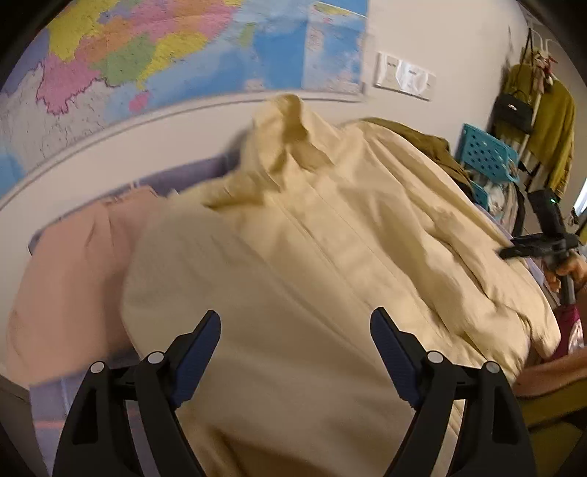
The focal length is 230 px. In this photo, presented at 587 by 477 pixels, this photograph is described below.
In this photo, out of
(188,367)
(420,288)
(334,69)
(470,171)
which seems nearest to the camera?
(188,367)

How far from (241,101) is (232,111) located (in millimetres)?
22

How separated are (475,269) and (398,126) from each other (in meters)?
0.326

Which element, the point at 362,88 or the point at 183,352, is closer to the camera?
the point at 183,352

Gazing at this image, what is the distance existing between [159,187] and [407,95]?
1.870ft

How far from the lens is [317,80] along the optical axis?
0.313 m

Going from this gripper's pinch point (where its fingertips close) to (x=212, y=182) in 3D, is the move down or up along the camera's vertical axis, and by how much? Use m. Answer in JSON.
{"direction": "up", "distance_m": 0.122}

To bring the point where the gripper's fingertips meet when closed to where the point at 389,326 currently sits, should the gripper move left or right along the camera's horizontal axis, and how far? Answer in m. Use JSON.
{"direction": "right", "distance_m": 0.042}

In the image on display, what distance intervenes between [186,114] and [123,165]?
12.6 centimetres

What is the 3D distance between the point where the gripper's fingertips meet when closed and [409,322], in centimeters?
12.5

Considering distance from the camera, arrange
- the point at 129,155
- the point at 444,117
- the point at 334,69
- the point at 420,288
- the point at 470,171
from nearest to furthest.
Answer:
the point at 420,288
the point at 129,155
the point at 334,69
the point at 444,117
the point at 470,171

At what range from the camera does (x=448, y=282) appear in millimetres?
194

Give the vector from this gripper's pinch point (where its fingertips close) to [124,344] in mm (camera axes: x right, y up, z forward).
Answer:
(-147, -46, 13)

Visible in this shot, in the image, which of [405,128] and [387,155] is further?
[405,128]

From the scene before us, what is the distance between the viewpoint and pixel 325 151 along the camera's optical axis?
0.999ft

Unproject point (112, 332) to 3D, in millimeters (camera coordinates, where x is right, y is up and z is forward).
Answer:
(-156, -70, 138)

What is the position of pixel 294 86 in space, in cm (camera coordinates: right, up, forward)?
(0.2, 27.8, 30.6)

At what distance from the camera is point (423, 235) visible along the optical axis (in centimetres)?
23.2

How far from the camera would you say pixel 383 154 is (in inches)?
12.07

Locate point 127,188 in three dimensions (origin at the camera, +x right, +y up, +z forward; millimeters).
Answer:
(-260, 99, 274)

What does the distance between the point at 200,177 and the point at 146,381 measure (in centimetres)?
32.7

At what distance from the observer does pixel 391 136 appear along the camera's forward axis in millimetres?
311

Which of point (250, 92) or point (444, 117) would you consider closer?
point (250, 92)

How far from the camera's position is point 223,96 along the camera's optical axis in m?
0.272

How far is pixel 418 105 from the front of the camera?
17.22 inches

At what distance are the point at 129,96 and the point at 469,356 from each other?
1.699ft

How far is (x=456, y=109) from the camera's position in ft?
1.662
